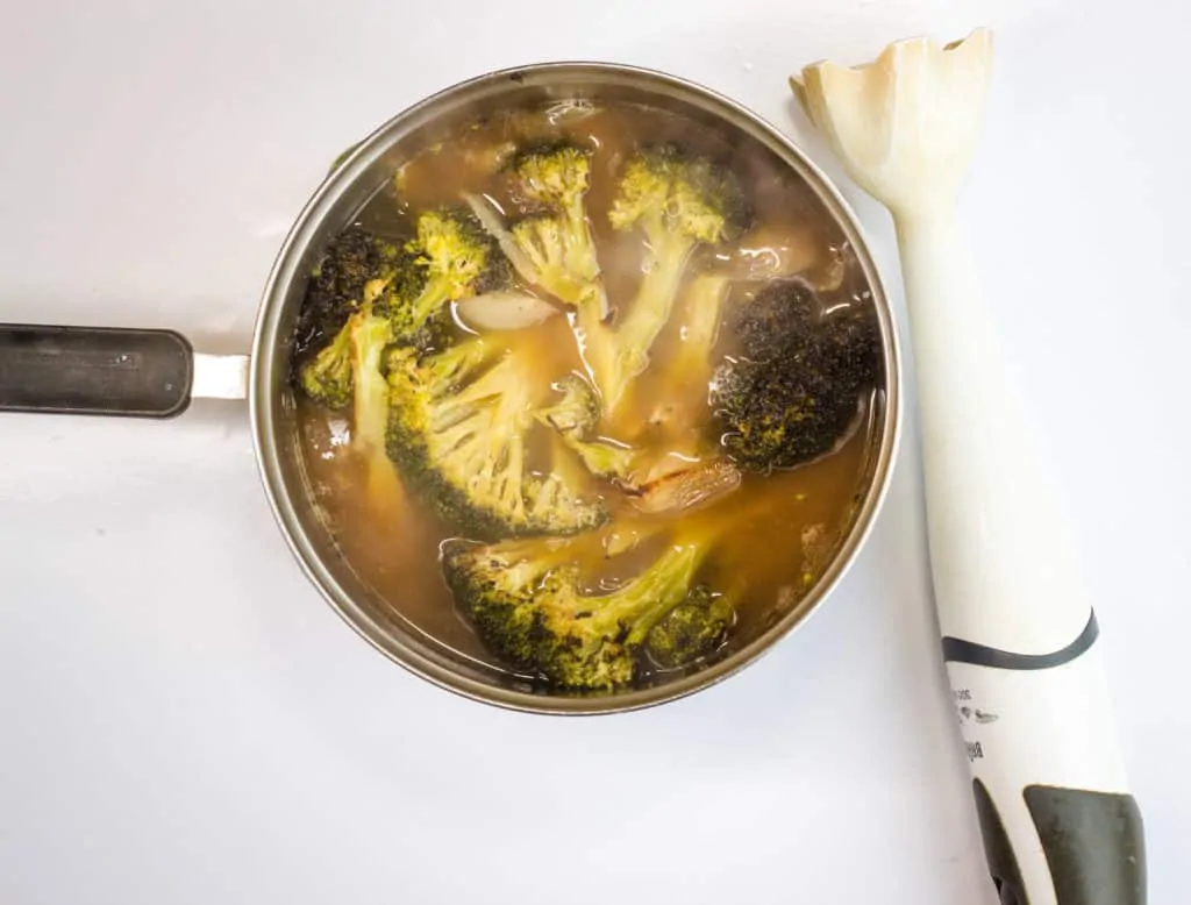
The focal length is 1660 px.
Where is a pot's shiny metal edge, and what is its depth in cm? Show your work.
Pixel: (287, 505)
Edges: (254, 382), (901, 414)
Size in pixels = √((901 − 254)² + (414 − 382)²) = 648 px
True size ≈ 19.0 cm
Distance = focal length × true size ÷ size in pixels = 1660 × 19.0 ÷ 648 = 48.7 cm
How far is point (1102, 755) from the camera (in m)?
0.49
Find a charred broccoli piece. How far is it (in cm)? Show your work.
Pixel: (390, 315)
Edges: (351, 444), (444, 211)
Size in pixels = √((444 − 351)² + (444 − 211)²) = 251 px
True size ≈ 7.6 cm
Distance = focal length × true size ÷ size in pixels = 1660 × 7.6 ÷ 251 = 50.3 cm
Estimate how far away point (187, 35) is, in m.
0.55
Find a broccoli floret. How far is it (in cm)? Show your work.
Pixel: (572, 618)
Edges: (455, 597), (710, 631)
Size in pixels = √((710 − 455)² + (631 − 597)²) = 257 px
True size ≈ 7.8 cm
Distance = focal length × true size ÷ size in pixels = 1660 × 7.8 ÷ 257 = 50.4 cm
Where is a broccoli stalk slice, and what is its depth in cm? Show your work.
Pixel: (478, 442)
Edges: (404, 351), (551, 533)
Size in pixels = √((551 − 404)² + (533 − 351)²) = 234 px
True size ≈ 7.1 cm
Distance = focal length × true size ÷ size in pixels = 1660 × 7.1 ÷ 234 = 50.4 cm
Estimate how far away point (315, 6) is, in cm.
54.8
